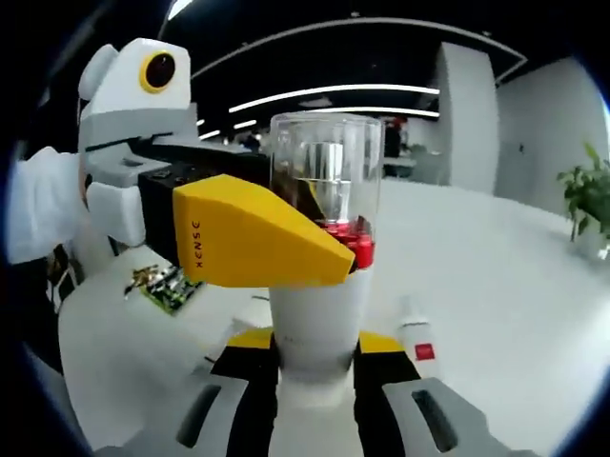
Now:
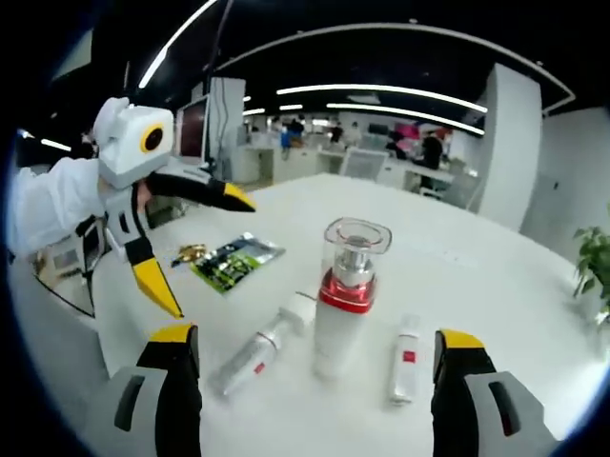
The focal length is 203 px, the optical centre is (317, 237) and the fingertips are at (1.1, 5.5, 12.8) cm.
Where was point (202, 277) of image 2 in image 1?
[152, 299]
